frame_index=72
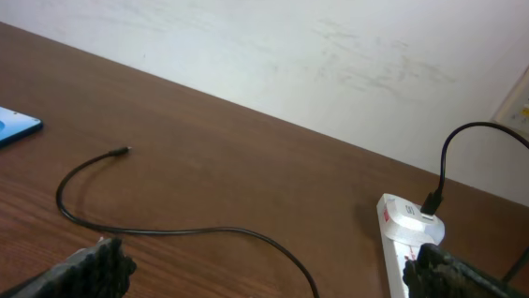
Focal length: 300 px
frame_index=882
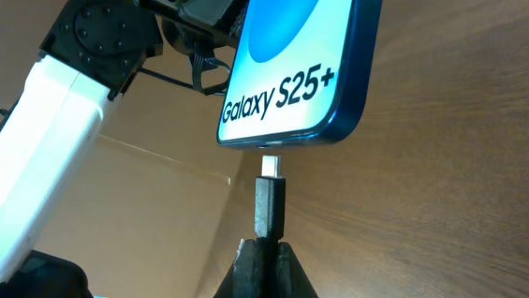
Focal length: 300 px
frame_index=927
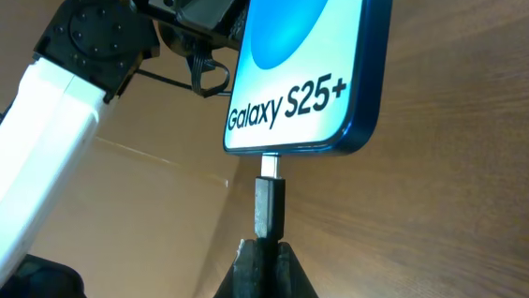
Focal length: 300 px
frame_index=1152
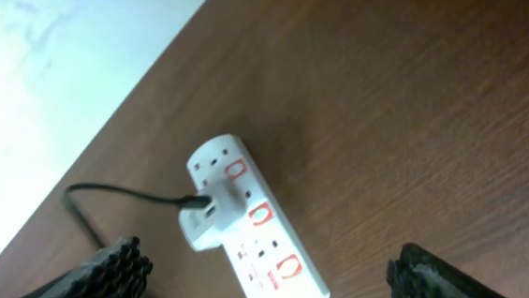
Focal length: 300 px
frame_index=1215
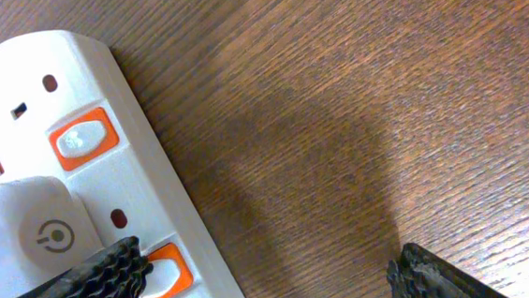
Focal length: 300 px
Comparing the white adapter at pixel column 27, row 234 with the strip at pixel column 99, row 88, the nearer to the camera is the white adapter.
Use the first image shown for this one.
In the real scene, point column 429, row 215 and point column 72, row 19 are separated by 75 centimeters, point to point.
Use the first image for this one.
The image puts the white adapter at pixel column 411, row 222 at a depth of 34 centimeters.
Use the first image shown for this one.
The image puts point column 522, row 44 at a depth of 49 centimeters.
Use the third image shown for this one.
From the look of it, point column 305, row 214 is 53 centimeters from the camera.
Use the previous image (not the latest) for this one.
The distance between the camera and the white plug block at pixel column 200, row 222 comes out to 29 centimeters.
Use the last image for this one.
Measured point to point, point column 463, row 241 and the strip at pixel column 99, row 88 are 13 centimeters apart.
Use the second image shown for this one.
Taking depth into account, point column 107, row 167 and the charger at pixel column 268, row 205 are 86 centimeters apart.
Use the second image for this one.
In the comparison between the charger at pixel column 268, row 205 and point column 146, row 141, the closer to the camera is the charger at pixel column 268, row 205.
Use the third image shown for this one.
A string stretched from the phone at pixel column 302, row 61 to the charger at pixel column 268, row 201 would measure 4 centimeters.
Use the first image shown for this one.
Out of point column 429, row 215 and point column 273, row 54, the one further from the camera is point column 273, row 54.
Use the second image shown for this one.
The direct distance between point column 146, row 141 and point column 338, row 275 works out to 65 centimeters.
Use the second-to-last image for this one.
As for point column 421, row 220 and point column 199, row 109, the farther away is point column 199, row 109.
